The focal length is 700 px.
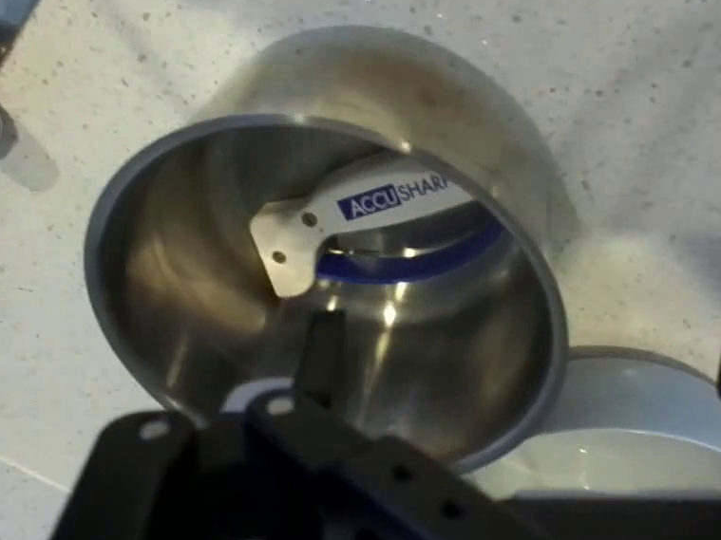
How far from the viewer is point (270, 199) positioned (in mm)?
336

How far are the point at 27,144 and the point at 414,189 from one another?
0.674ft

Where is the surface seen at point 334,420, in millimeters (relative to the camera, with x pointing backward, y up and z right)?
(-111, -24, -4)

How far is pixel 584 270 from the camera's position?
1.093 ft

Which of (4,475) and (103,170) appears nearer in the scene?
(103,170)

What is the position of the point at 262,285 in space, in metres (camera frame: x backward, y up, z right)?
(-0.353, -0.008, -0.049)

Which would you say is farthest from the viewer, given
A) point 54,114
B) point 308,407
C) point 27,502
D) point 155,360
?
point 27,502

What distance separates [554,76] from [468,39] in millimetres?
38

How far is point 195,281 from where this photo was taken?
1.086ft

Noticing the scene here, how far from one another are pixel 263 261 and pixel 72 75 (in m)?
0.124

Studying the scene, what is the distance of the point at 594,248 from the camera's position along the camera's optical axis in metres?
0.324

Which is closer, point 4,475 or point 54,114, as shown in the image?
point 54,114

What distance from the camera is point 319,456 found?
0.327 feet

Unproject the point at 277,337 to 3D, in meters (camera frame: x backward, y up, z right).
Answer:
(-0.350, -0.033, -0.041)

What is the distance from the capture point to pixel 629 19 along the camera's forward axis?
0.259 m

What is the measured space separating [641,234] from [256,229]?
179 mm

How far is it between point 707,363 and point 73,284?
35.7 cm

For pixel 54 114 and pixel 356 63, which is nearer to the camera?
pixel 356 63

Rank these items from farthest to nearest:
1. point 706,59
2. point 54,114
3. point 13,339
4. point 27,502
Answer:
point 27,502, point 13,339, point 54,114, point 706,59

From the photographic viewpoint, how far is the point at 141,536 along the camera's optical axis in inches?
3.45

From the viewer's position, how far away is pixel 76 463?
0.544 m

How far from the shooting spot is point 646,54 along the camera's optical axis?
26.5 cm

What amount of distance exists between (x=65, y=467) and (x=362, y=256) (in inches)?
13.58
